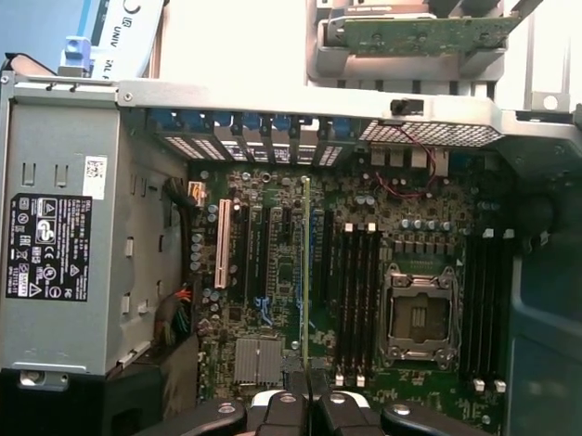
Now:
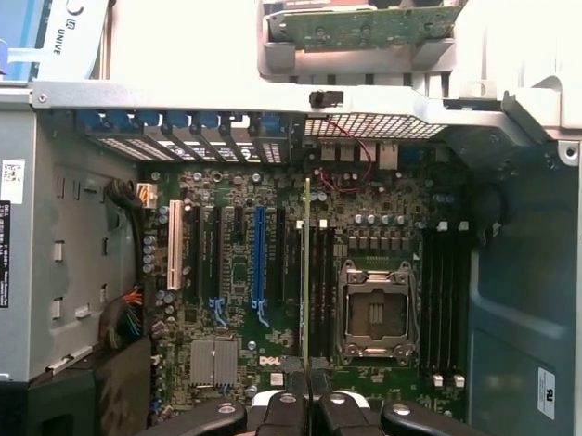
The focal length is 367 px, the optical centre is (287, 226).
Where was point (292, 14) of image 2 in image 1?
[354, 20]
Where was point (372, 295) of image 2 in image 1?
[416, 299]
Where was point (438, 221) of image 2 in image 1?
[484, 228]
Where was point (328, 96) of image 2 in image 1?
[410, 105]
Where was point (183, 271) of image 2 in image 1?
[230, 270]
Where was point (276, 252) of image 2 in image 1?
[322, 254]
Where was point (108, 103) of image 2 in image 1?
[192, 103]
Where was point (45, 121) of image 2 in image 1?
[126, 119]
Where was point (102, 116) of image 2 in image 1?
[174, 115]
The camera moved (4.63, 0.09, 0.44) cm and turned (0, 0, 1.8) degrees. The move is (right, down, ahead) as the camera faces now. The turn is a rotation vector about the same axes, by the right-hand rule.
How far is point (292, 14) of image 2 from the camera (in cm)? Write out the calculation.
Same point in image 1: (354, 20)
Lens distortion: small
Corrected for the turn = (354, 20) rotated by (0, 0, -1.8) degrees = (347, 18)
Disparity in x = 347 - 292 = 55 px
Pixels from centre = 347 - 287 = 60 px
Depth = (focal length × move right - pixels from centre × move ahead) / disparity = (367 × 4.63 - 60 × 0.44) / 55 = (1699.21 - 26.4) / 55 = 1672.81 / 55 = 30.4 cm
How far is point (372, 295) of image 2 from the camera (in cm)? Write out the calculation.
Same point in image 1: (416, 299)
Lens distortion: small
Corrected for the turn = (416, 299) rotated by (0, 0, -1.8) degrees = (418, 295)
Disparity in x = 418 - 372 = 46 px
Pixels from centre = 418 - 287 = 131 px
Depth = (focal length × move right - pixels from centre × move ahead) / disparity = (367 × 4.63 - 131 × 0.44) / 46 = (1699.21 - 57.64) / 46 = 1641.57 / 46 = 35.7 cm
